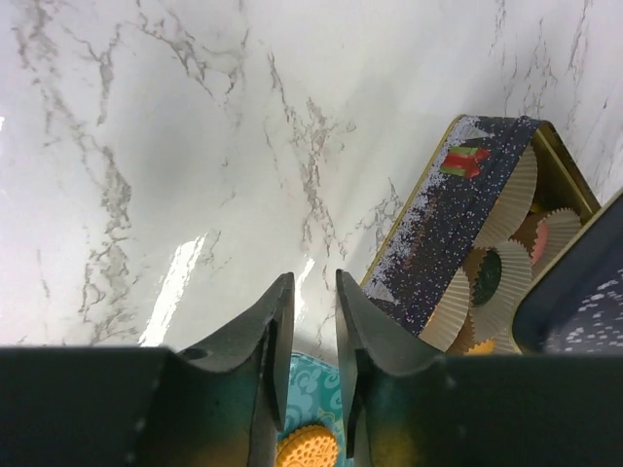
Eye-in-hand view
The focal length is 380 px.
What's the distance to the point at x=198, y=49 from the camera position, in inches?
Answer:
I'd estimate 6.2 in.
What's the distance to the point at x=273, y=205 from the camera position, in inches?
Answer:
I'd estimate 7.8 in.
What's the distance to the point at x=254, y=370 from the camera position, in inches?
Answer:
I'd estimate 3.2 in.
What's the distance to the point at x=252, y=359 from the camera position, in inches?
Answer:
I'd estimate 3.1 in.
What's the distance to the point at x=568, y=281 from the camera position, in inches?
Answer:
I'd estimate 5.2 in.
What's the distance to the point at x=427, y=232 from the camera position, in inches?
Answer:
I'd estimate 8.9 in.
